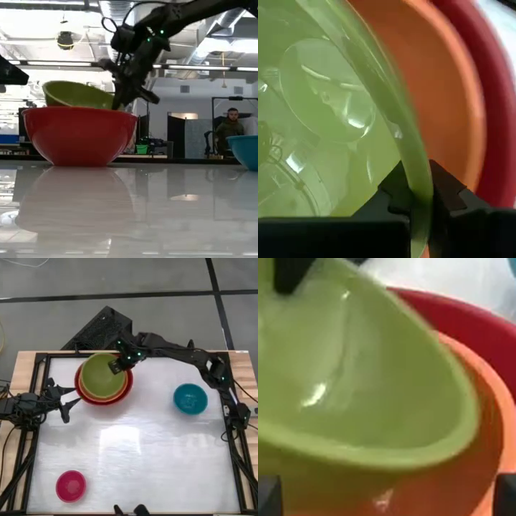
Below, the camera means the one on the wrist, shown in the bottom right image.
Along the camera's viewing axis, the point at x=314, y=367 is 27.2 centimeters out.
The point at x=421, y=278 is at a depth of 62.8 centimeters.
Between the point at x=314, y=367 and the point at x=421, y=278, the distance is 38.1 centimeters.
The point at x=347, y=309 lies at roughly 28.5 centimeters from the camera.
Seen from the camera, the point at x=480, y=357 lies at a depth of 30.0 centimeters.
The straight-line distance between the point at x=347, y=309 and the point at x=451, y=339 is 6.2 centimeters.
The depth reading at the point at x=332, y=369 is 27.3 centimeters.
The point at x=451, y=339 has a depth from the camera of 30.5 centimeters.
